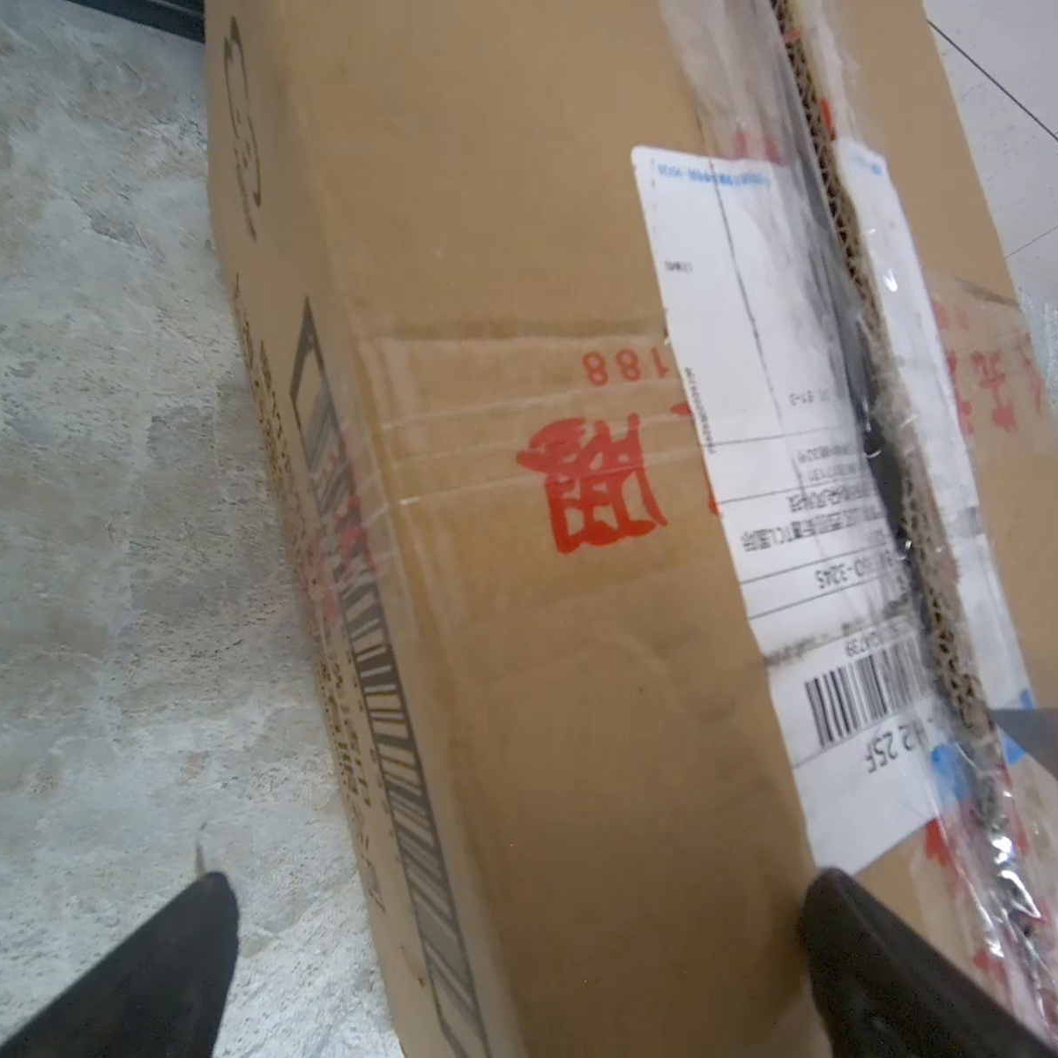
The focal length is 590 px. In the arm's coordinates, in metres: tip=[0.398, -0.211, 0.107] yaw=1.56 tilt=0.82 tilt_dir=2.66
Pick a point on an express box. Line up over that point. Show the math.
Express box: pixel (525, 686)
Spot straight below the gripper: (511, 907)
Gap right in the picture ≈ -0.009 m, ignoring height (the point only appears right of the landing spot because of the viewpoint)
Gap up in the picture ≈ 0.031 m
Picture right, in the arm's axes = (cos(yaw), sin(yaw)) = (cos(1.56), sin(1.56)) = (0.011, 1.000)
Picture up, in the arm's axes = (-sin(yaw), cos(yaw)) = (-1.000, 0.011)
Move = gap right × picture right + gap up × picture up = -0.009 × (0.011, 1.000) + 0.031 × (-1.000, 0.011) = (-0.031, -0.009) m
Target = tip + move = (0.398, -0.211) + (-0.031, -0.009) = (0.367, -0.220) m
Length of the move = √((-0.031)² + (-0.009)²) = 0.032 m
Lined up already (within 0.02 m)? 0.032 ≥ 0.02, so no
